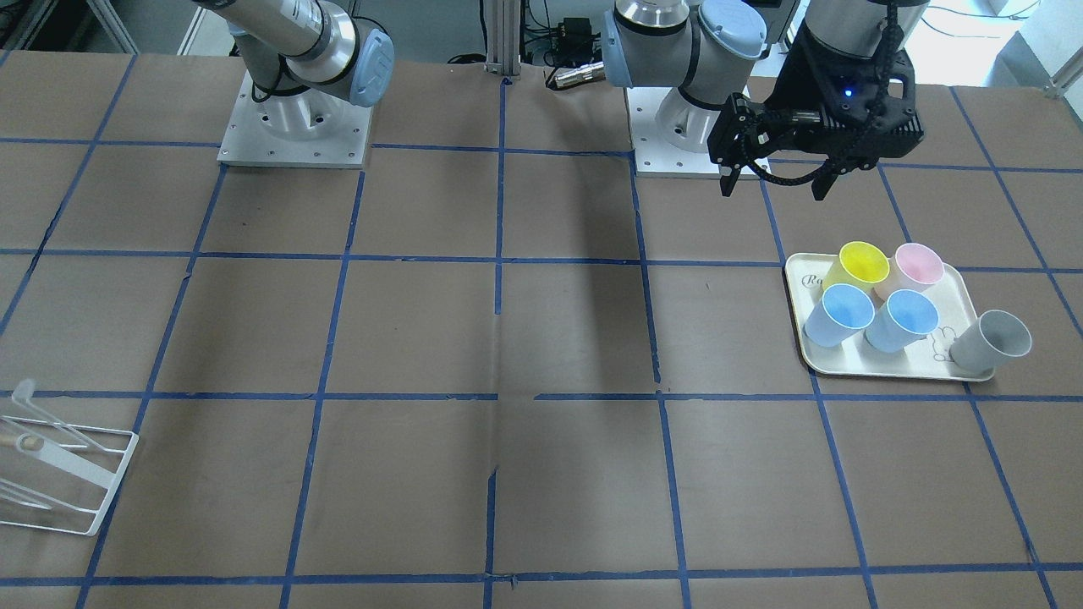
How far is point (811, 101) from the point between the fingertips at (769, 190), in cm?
13.3
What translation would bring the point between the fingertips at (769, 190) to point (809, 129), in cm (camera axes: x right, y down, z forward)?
-3.7, -0.9, -16.9
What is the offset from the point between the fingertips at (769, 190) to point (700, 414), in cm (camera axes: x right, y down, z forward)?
0.2, 27.1, 26.7
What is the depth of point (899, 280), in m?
0.902
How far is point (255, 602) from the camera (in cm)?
70.7
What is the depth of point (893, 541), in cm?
77.5
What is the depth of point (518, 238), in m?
0.991
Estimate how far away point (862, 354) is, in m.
0.909
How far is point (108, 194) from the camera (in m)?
0.996
